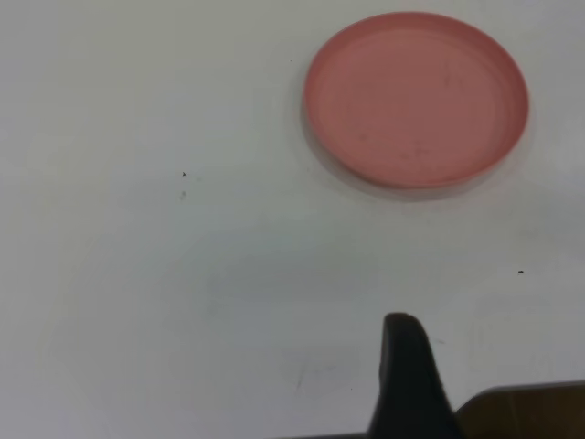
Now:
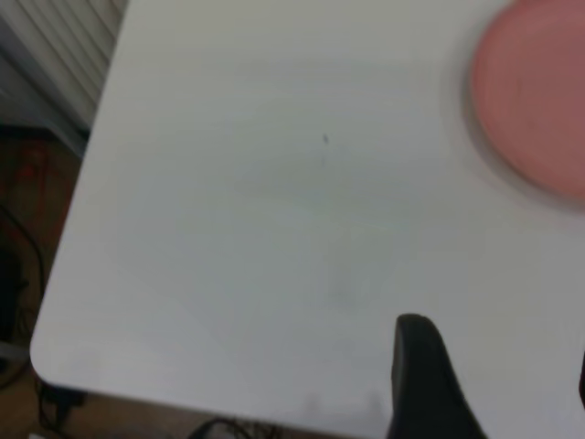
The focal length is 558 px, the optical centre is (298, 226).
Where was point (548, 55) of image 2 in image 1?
[367, 78]
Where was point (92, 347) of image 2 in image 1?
out of view
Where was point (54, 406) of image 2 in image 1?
out of view
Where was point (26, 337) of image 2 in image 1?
out of view
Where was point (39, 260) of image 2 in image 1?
out of view
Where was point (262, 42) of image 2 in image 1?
[109, 97]
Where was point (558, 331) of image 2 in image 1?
[417, 308]
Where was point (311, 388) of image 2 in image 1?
[198, 412]
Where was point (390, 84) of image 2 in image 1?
[236, 119]
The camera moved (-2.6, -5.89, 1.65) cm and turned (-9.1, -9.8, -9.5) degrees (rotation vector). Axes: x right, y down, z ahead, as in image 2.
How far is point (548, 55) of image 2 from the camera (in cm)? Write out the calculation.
Match in image 1: (367, 78)
Lens distortion: small
Without the rotation = (367, 78) rotated by (9.1, 9.8, 9.5) degrees = (508, -7)
Parallax in y = -7 - 55 = -62 px
Pixels from centre = -7 - 226 = -233 px
Depth = (focal length * move down - pixels from centre * move ahead) / parallax = (558 * (-5.89) - (-233) * 1.65) / (-62) = (-3286.62 - (-384.45)) / (-62) = -2902.17 / (-62) = 46.8 cm
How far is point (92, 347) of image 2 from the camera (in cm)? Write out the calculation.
Match in image 1: out of view, so can't triangulate
Depth ≈ 44.5 cm
